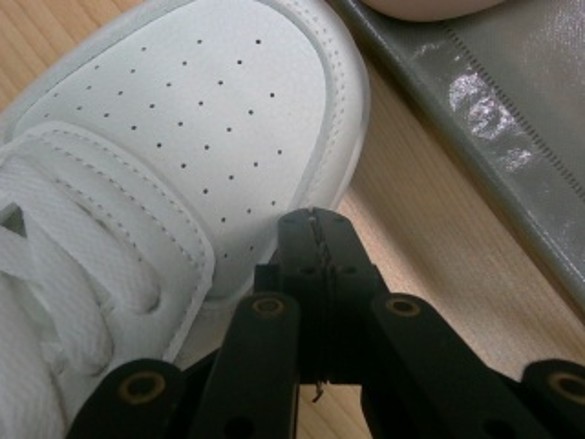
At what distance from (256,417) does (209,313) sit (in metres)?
0.061

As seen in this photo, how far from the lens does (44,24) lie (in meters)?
0.155

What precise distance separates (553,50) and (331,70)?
0.103 m

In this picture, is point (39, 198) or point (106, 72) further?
point (106, 72)

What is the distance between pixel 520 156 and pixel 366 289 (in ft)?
0.379

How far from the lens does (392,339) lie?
63mm

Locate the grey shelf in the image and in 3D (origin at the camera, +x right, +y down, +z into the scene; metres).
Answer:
(531, 138), at (0.094, -0.032, 0.160)

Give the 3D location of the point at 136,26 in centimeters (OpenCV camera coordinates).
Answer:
(-4.8, -5.9, 11.9)

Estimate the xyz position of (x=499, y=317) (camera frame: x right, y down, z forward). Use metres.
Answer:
(0.082, 0.039, 0.160)

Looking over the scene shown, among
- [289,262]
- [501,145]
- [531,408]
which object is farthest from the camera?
[501,145]

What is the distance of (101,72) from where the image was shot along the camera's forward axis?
0.115 meters

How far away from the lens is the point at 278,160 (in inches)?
4.70

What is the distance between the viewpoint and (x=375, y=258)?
0.158m

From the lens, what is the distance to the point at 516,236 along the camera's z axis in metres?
0.161

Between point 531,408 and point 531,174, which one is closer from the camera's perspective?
point 531,408

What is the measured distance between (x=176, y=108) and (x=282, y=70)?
0.034 meters

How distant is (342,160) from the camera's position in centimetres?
12.6

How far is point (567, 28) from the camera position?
0.162m
